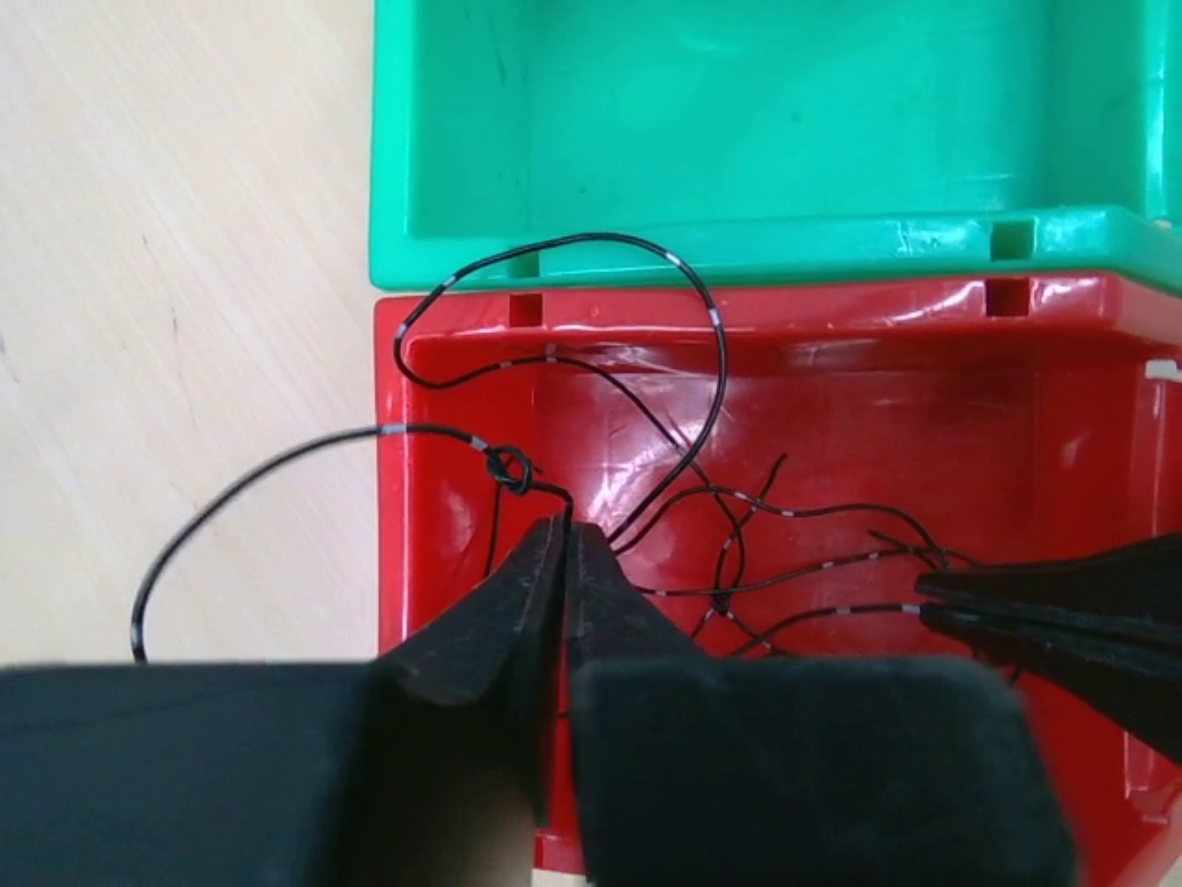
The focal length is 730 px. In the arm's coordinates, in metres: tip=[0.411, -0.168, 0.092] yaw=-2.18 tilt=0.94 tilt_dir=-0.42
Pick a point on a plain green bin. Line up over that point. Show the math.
Plain green bin: pixel (789, 139)
Spot straight below the gripper: (635, 514)
Gap right in the picture ≈ 0.046 m
Gap up in the picture ≈ 0.107 m
Picture right, in the arm's axes = (cos(yaw), sin(yaw)) = (cos(-2.18), sin(-2.18)) = (-0.572, -0.820)
Picture up, in the arm's axes = (-sin(yaw), cos(yaw)) = (0.820, -0.572)
Move = gap right × picture right + gap up × picture up = 0.046 × (-0.572, -0.820) + 0.107 × (0.820, -0.572) = (0.061, -0.099) m
Target = tip + move = (0.411, -0.168) + (0.061, -0.099) = (0.472, -0.267) m
Length of the move = √(0.061² + (-0.099)²) = 0.116 m
Lined up to begin with (within 0.02 m)? 0.116 ≥ 0.02, so no
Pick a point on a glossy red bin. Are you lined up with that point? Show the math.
Glossy red bin: pixel (1003, 407)
Spot straight below the gripper: (635, 514)
Gap right in the picture ≈ 0.101 m
Gap up in the picture ≈ 0.029 m
Picture right, in the arm's axes = (cos(yaw), sin(yaw)) = (cos(-2.18), sin(-2.18)) = (-0.572, -0.820)
Picture up, in the arm's axes = (-sin(yaw), cos(yaw)) = (0.820, -0.572)
Move = gap right × picture right + gap up × picture up = 0.101 × (-0.572, -0.820) + 0.029 × (0.820, -0.572) = (-0.034, -0.099) m
Target = tip + move = (0.411, -0.168) + (-0.034, -0.099) = (0.377, -0.267) m
Length of the move = √((-0.034)² + (-0.099)²) = 0.105 m
Lined up (within 0.02 m)? 0.105 ≥ 0.02, so no
